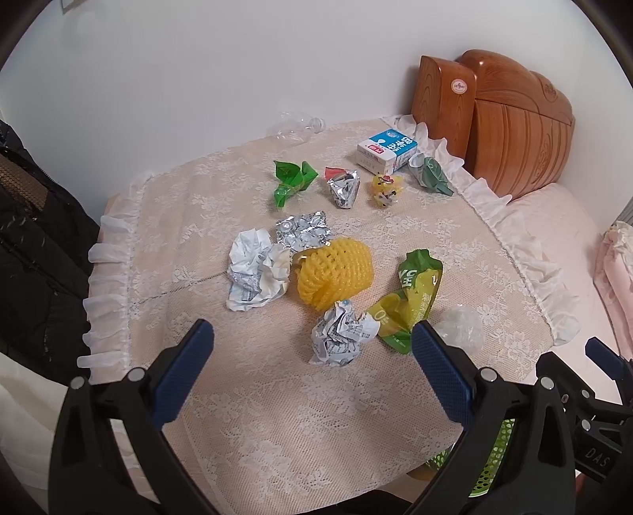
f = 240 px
- Quick one: depth of the spot at pixel [319, 468]?
a) 0.513 metres b) 0.167 metres c) 0.293 metres d) 0.898 metres
- b) 0.167 metres
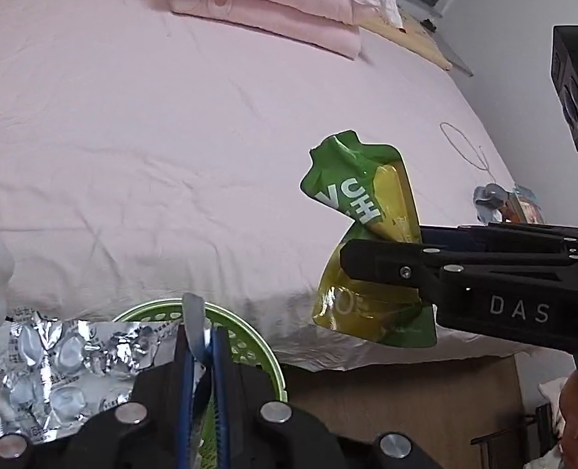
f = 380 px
- Quick one: depth of the spot at pixel [420, 335]?
a) 0.177 metres b) 0.260 metres c) 0.121 metres
- a) 0.177 metres
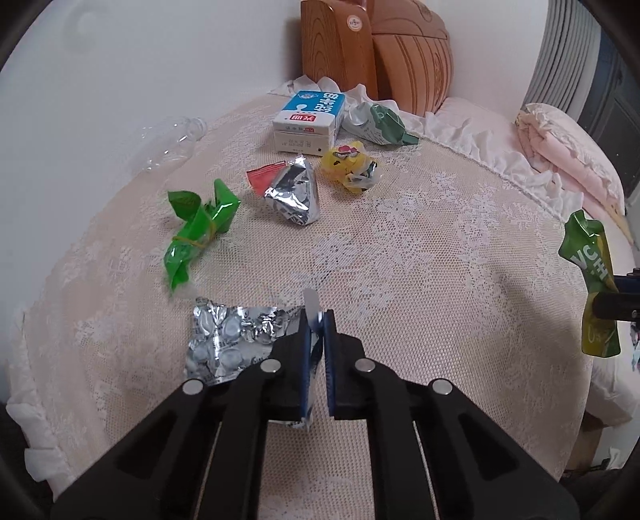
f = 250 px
- Quick one: depth of the spot at pixel [367, 105]?
a) 0.243 metres b) 0.372 metres c) 0.159 metres
- a) 0.243 metres
